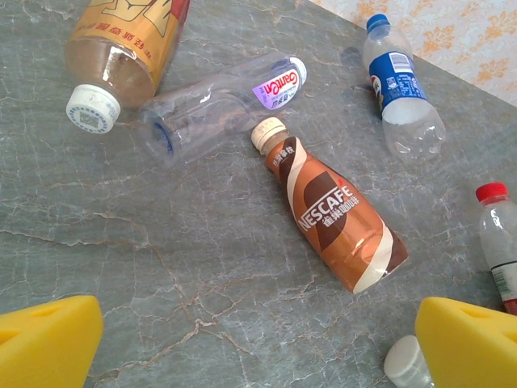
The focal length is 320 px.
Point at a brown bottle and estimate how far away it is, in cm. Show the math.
Position in the image: (336, 218)
Edges: (259, 124), (383, 276)
Span in pixels = sqrt((383 - 259)^2 + (276 - 124)^2) = 196 px
Real span: about 16.3 cm
Depth = focal length * real span / span in pixels = 320 * 16.3 / 196 = 26.6 cm
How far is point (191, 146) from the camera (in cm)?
23.4
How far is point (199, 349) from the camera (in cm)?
21.0
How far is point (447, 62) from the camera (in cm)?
56.8
